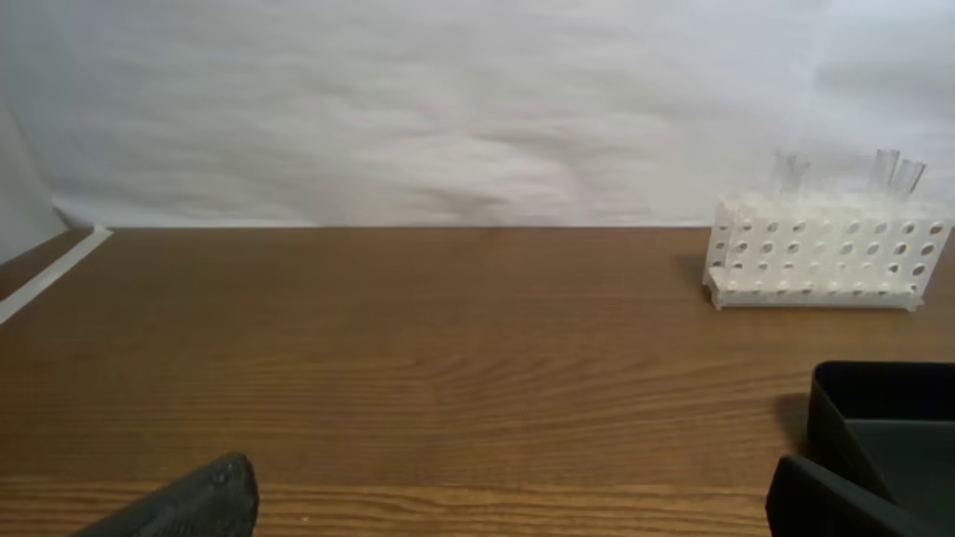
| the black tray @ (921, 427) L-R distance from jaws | Right: 0.255m |
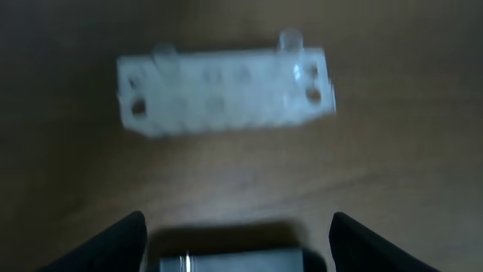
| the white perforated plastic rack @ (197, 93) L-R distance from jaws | Left: 0.042m |
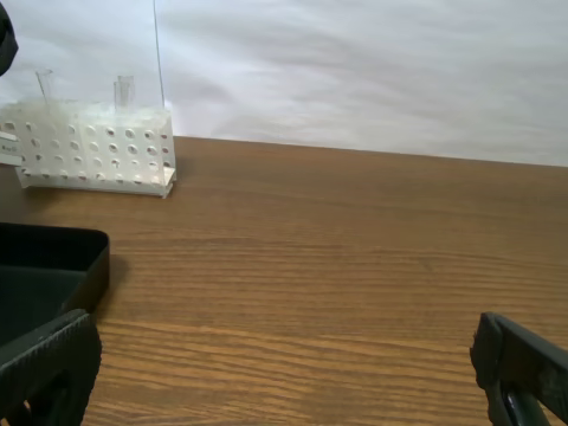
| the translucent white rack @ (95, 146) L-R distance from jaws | Left: 0.223m |
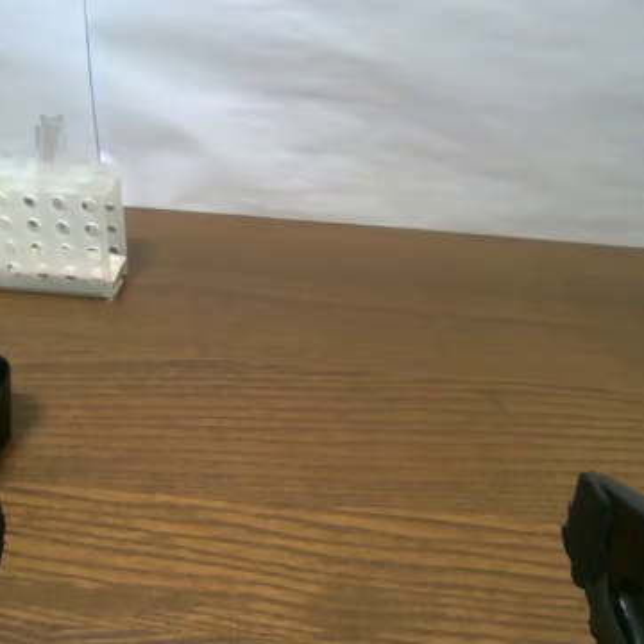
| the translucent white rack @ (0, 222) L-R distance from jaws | Left: 0.219m |
